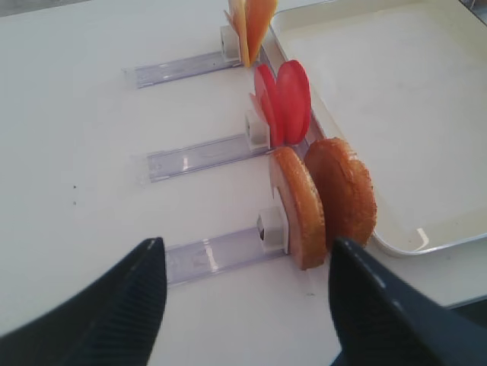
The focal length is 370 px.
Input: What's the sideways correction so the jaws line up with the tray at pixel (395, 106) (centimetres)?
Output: Right 17.1 centimetres
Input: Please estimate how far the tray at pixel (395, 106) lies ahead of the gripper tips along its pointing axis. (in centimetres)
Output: Around 31.2 centimetres
